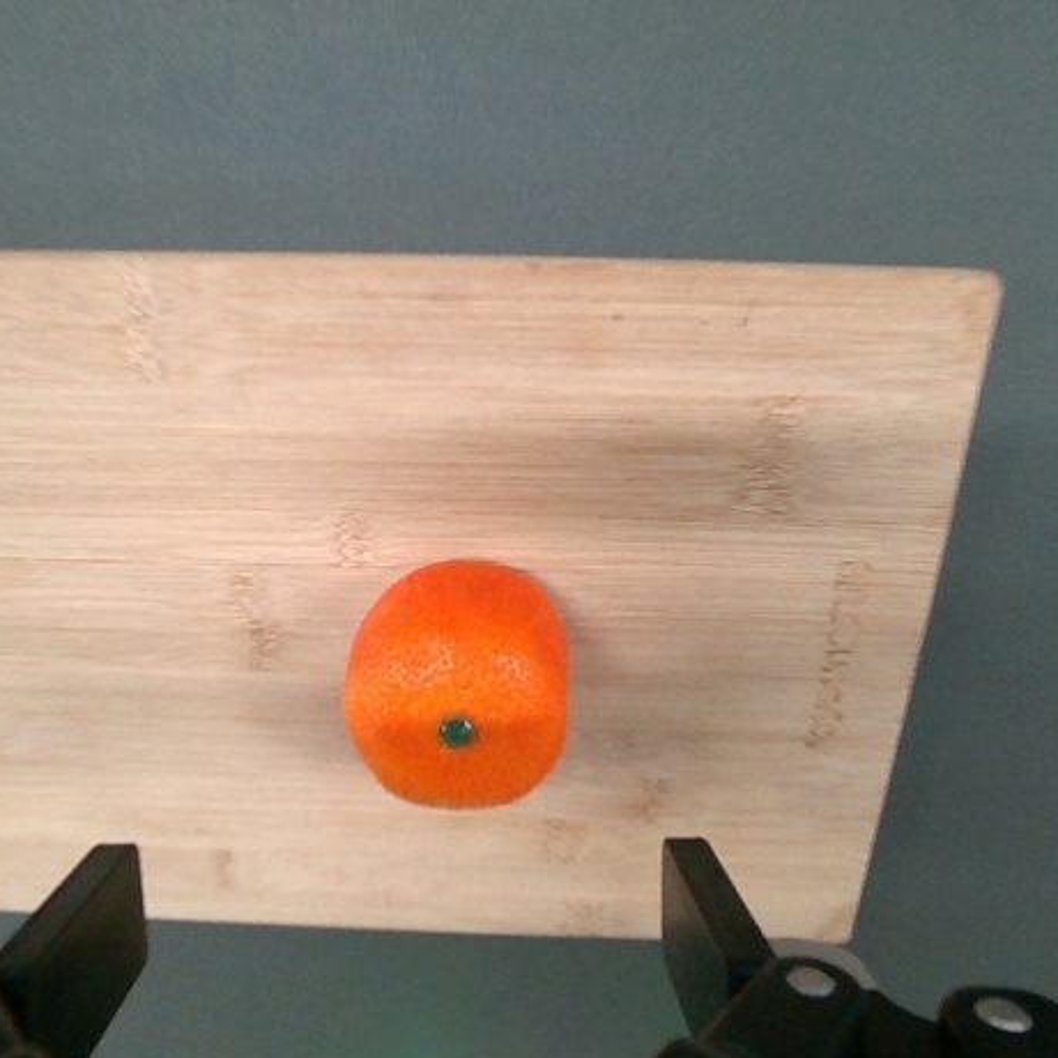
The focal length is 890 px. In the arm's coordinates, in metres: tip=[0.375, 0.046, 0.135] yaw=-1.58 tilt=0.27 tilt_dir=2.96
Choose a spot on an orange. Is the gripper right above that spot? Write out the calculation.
Orange: pixel (458, 656)
Going straight down, the gripper lands at: (436, 697)
Gap right in the image ≈ 0.006 m
Gap up in the image ≈ 0.010 m
Image right, in the arm's axes = (cos(yaw), sin(yaw)) = (cos(-1.58), sin(-1.58)) = (-0.009, -1.000)
Image up, in the arm's axes = (-sin(yaw), cos(yaw)) = (1.000, -0.009)
Move = gap right * image right + gap up * image up = 0.006 * (-0.009, -1.000) + 0.010 * (1.000, -0.009) = (0.010, -0.006) m
New position = tip + move = (0.375, 0.046) + (0.010, -0.006) = (0.385, 0.040) m
Length of the move = sqrt(0.010^2 + (-0.006)^2) = 0.012 m
Lined up (within 0.02 m)? 0.012 < 0.02, so yes
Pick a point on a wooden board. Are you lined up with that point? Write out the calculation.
Wooden board: pixel (162, 465)
Going straight down, the gripper lands at: (436, 697)
Gap right in the image ≈ -0.086 m
Gap up in the image ≈ 0.050 m
Image right, in the arm's axes = (cos(yaw), sin(yaw)) = (cos(-1.58), sin(-1.58)) = (-0.009, -1.000)
Image up, in the arm's axes = (-sin(yaw), cos(yaw)) = (1.000, -0.009)
Move = gap right * image right + gap up * image up = -0.086 * (-0.009, -1.000) + 0.050 * (1.000, -0.009) = (0.051, 0.086) m
New position = tip + move = (0.375, 0.046) + (0.051, 0.086) = (0.426, 0.132) m
Length of the move = sqrt(0.051^2 + 0.086^2) = 0.100 m
Lined up (within 0.02 m)? 0.100 >= 0.02, so no
